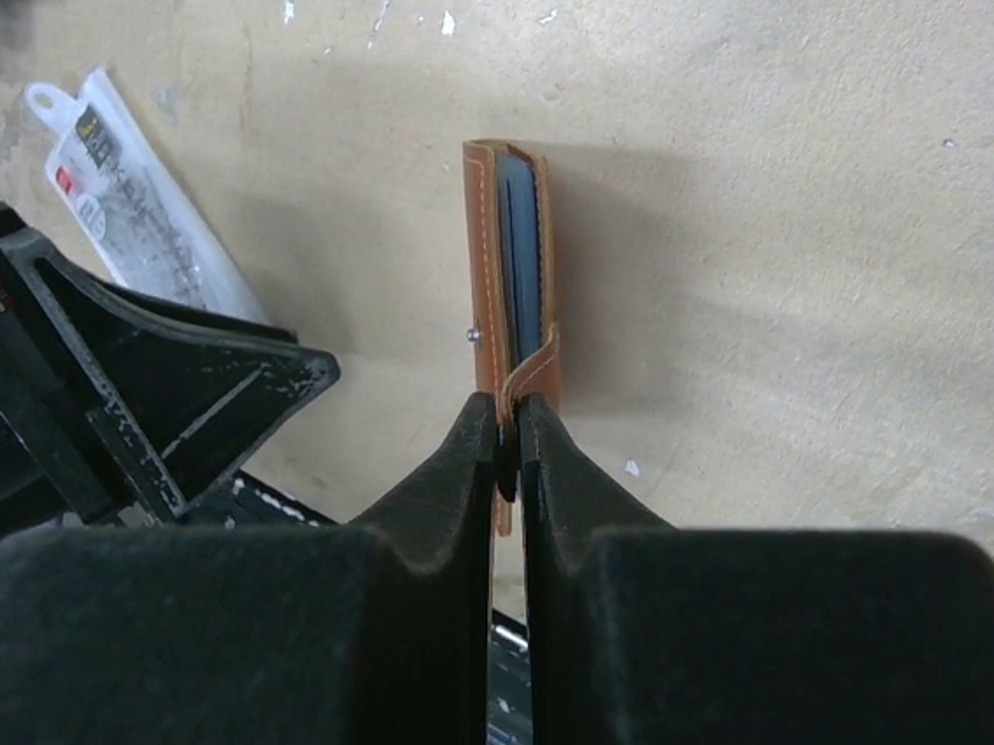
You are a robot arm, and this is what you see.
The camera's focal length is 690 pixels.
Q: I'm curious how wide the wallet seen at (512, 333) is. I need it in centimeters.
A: About 2cm across.
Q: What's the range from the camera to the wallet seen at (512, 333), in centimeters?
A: It's 15cm away.
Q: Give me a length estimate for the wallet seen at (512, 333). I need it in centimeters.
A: 6cm end to end.
